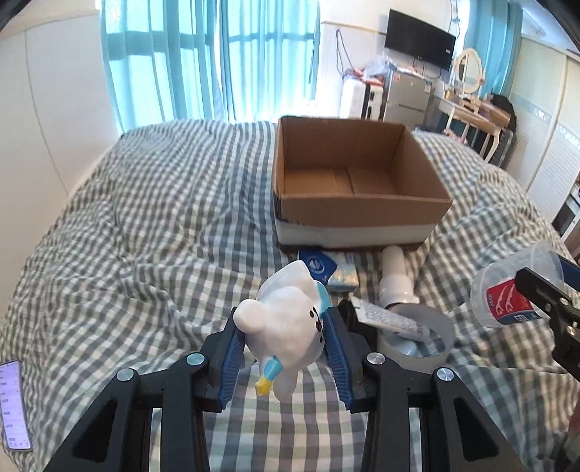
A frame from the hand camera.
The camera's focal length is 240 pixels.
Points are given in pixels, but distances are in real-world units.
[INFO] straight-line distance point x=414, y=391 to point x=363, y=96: 2.03 m
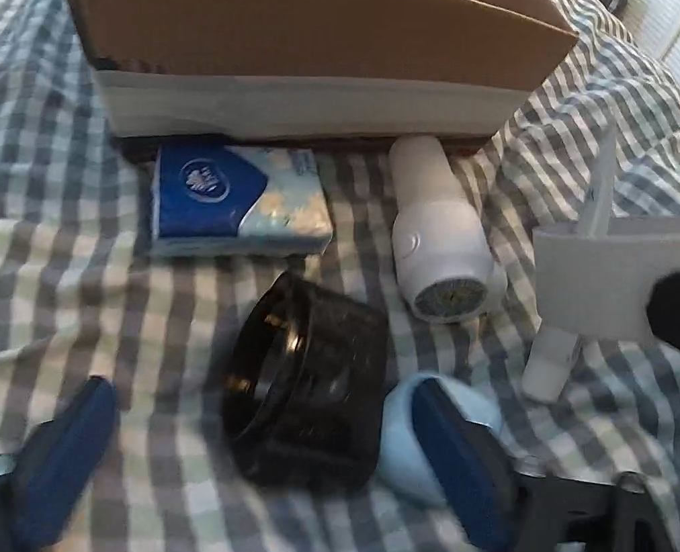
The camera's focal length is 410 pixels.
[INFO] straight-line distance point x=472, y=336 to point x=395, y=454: 0.07 m
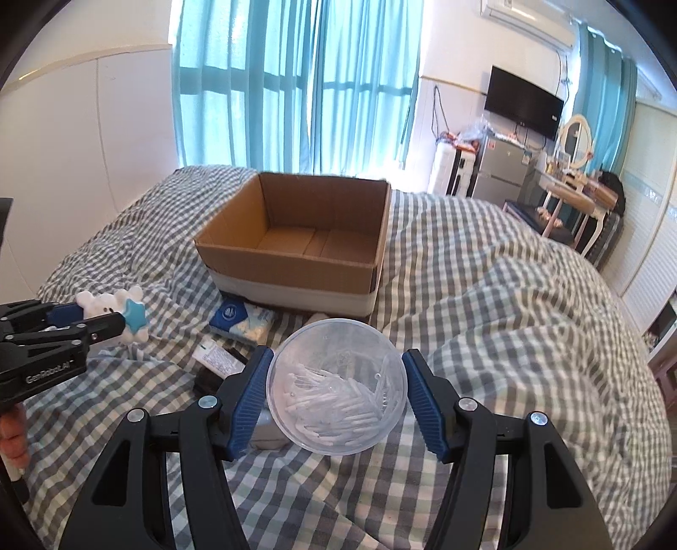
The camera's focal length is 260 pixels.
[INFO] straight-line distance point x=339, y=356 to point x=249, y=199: 0.34 m
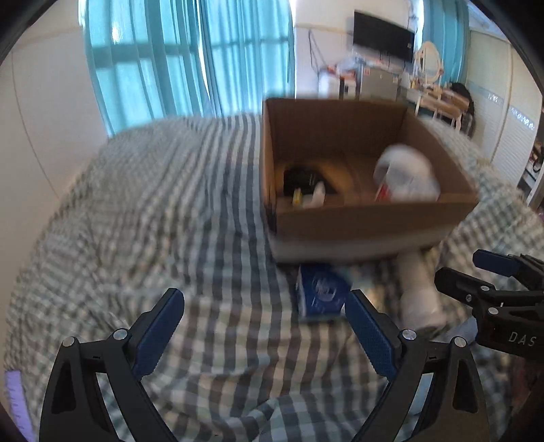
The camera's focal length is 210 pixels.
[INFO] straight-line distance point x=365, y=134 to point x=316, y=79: 2.02 m
